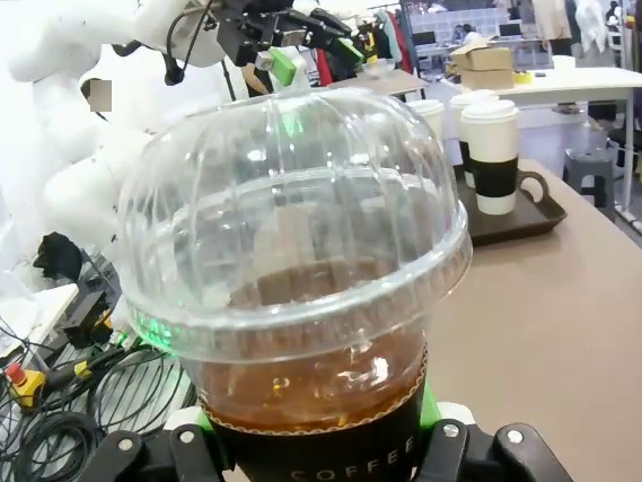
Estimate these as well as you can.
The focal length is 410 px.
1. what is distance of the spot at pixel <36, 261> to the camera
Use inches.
88.2 in
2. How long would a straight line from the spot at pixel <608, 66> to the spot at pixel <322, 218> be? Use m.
4.484 m
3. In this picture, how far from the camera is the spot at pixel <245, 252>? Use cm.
8.1 cm
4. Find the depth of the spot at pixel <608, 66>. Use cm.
307.5 cm
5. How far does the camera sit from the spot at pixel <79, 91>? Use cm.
70.1 cm
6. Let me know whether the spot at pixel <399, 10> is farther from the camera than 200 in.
No
